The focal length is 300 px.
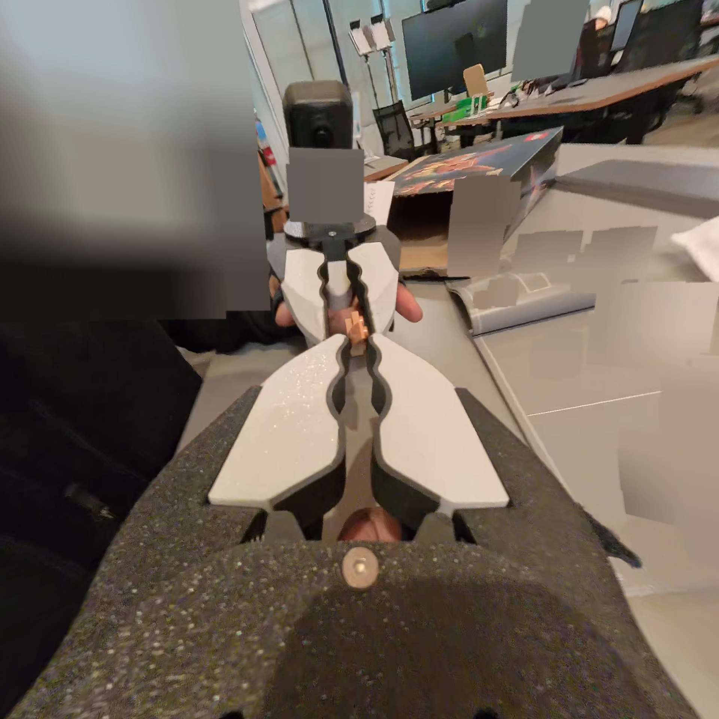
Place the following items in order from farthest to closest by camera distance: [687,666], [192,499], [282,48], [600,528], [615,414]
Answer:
[282,48], [615,414], [600,528], [687,666], [192,499]

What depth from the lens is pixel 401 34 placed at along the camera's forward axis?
460.3 cm

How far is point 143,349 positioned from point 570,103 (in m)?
2.688

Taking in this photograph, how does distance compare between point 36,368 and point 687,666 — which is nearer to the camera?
point 687,666

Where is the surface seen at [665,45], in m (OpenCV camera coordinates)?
(2.021, -2.070, 1.991)

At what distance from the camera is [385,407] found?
0.093 m

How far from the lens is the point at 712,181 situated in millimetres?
366

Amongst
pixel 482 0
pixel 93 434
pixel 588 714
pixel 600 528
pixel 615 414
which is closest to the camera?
pixel 588 714

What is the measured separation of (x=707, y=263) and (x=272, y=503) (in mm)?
361

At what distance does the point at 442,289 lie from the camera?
0.356 metres

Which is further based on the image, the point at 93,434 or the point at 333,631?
the point at 93,434

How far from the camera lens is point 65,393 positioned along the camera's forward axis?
200mm

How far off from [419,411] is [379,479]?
0.075 ft

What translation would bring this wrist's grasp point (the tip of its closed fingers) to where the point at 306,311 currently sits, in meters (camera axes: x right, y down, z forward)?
(-0.030, -0.018, 0.027)

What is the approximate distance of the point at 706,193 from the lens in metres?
0.349

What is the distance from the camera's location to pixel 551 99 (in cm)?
221.7

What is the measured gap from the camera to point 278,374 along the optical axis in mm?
100

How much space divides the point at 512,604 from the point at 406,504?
2.7 centimetres

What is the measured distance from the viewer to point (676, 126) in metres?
3.080

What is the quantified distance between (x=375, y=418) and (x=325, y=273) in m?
0.116

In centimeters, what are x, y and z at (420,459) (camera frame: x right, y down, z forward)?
(1.5, 2.4, 7.3)

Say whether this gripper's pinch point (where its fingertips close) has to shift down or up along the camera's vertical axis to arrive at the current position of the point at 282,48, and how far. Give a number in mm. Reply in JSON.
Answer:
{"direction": "up", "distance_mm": 4889}

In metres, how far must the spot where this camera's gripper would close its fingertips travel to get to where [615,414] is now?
0.165

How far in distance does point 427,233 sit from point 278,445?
1.633 feet

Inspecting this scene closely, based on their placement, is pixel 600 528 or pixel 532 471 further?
pixel 600 528

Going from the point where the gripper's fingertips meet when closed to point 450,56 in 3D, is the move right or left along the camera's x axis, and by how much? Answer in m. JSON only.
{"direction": "right", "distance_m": 1.307}

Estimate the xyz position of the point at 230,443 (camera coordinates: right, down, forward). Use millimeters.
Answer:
(-32, 21, 75)
